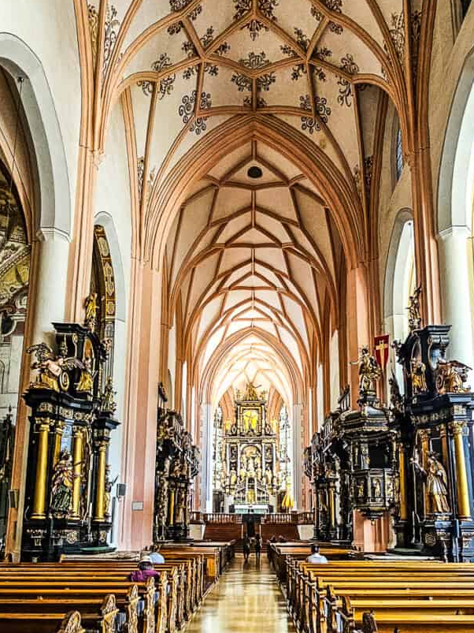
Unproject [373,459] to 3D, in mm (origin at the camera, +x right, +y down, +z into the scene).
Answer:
(3200, 3356, 16973)

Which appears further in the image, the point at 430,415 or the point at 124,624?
the point at 430,415

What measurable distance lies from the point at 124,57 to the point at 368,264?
25.7ft

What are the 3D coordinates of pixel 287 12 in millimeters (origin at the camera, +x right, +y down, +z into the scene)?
(1172, -7001, 16775)

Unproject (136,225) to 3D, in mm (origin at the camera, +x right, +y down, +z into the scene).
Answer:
(-2546, -2299, 18582)

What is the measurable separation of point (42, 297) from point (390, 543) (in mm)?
9333

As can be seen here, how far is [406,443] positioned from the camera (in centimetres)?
1273

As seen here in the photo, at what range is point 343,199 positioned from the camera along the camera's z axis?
19314mm

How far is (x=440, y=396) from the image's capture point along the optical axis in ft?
36.5

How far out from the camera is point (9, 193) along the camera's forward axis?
1798 centimetres

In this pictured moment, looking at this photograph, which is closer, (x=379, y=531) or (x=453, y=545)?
(x=453, y=545)

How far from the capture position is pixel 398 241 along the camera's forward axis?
1672 cm

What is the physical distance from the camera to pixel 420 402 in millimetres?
11779

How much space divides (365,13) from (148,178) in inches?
270

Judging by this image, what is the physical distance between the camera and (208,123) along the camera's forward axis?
65.2 feet

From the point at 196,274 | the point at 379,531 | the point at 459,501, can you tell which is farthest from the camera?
the point at 196,274

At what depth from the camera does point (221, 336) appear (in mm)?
38158

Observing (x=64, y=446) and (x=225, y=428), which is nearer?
(x=64, y=446)

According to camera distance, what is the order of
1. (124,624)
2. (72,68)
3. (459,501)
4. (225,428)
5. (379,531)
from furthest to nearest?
(225,428) → (379,531) → (72,68) → (459,501) → (124,624)

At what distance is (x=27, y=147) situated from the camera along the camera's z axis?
1313 cm

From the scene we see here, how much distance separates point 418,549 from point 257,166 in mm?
13918

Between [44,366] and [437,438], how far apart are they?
6.22 m

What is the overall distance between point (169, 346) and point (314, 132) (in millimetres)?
9980
